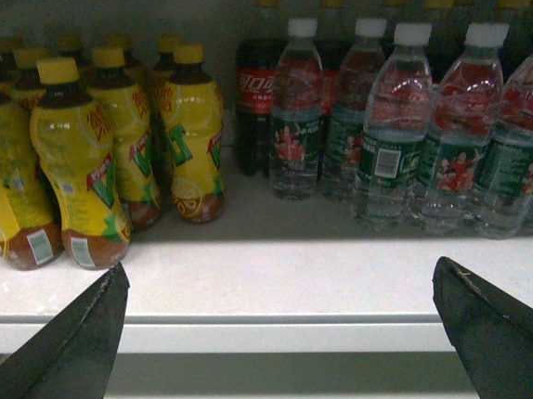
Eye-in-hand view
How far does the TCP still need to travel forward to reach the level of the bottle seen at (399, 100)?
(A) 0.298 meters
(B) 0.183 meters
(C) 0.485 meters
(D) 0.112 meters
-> (A)
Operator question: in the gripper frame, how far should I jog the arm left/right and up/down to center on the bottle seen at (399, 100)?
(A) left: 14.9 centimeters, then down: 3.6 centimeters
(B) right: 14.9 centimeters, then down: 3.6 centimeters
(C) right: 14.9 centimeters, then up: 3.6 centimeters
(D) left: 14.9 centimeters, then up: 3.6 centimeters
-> (B)
